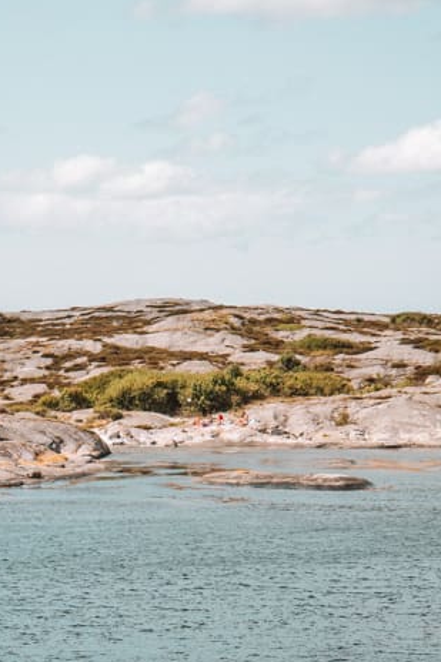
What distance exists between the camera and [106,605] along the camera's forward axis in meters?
49.9

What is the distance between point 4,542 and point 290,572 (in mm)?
17686

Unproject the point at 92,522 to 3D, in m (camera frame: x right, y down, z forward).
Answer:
(-7.71, 11.55, 75.87)

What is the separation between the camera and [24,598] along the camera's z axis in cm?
5211

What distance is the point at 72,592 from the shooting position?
174 feet

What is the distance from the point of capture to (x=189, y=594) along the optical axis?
5263 cm

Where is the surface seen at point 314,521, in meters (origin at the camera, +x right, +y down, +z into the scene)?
(5.72, 11.60, 77.06)

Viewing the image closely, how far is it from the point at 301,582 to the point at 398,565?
6715 mm

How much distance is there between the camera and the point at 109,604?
5025 cm

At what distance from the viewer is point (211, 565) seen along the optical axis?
60126 millimetres

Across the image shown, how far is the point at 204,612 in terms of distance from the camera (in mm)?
48397

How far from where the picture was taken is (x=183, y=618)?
155 ft

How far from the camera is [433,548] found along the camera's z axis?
65.5 m

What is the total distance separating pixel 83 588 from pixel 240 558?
1071 centimetres

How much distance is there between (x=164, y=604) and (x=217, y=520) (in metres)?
27.3

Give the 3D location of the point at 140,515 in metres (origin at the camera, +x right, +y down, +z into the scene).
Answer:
(-4.97, 11.54, 78.77)

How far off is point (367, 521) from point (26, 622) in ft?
111
